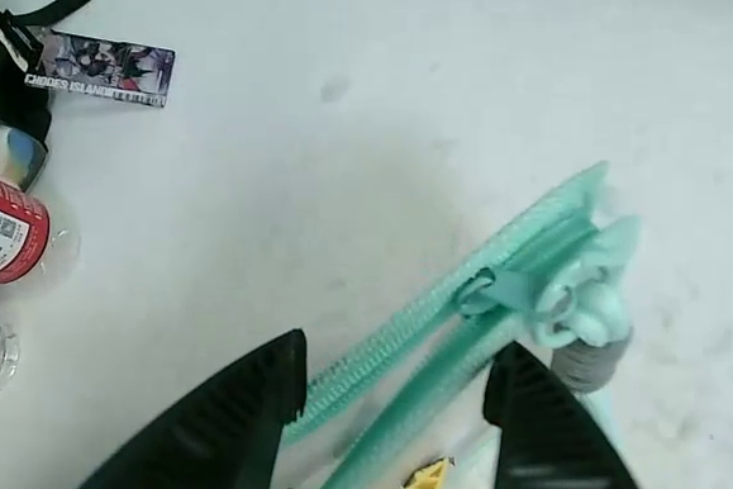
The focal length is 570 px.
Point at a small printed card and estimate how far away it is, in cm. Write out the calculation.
Location: (79, 65)
Edge pixels: (41, 57), (170, 79)
Span in the image = sqrt((170 - 41)^2 + (79 - 57)^2) = 131 px
Physical span ≈ 9.5 cm
Depth = focal length * physical span / span in the image = 570 * 9.5 / 131 = 41.3 cm
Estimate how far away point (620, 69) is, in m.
0.355
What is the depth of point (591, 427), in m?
0.097
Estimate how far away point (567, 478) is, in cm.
8.5
